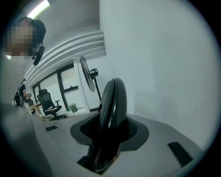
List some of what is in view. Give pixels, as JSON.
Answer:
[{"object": "backrest", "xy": [112, 100]}]

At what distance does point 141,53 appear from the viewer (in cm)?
25.7

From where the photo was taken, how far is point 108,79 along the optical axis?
1.486 metres

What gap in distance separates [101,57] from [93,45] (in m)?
0.467

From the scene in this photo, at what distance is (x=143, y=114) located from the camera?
383mm

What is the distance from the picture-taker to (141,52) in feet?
0.827

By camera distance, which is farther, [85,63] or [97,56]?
[97,56]

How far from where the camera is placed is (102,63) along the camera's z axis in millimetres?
1440

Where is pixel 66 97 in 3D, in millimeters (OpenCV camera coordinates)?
(-1639, 360, 1606)

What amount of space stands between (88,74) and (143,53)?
0.983m

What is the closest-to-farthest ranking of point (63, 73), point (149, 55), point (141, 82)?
point (149, 55), point (141, 82), point (63, 73)

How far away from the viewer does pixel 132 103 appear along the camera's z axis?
559 mm

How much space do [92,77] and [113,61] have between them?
1.717 ft

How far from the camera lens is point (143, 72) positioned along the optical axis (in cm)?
29.9

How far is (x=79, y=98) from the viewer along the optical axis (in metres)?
1.662

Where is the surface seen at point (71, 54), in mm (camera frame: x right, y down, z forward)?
(-1245, -1073, 1269)

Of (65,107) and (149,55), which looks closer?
(149,55)

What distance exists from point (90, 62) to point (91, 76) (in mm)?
691
